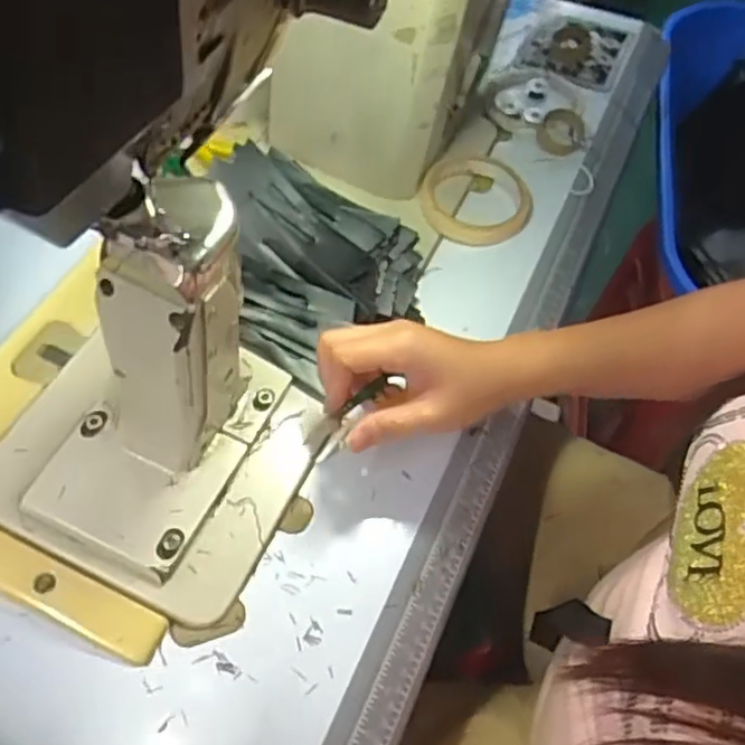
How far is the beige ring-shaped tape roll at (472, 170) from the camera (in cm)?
60.5
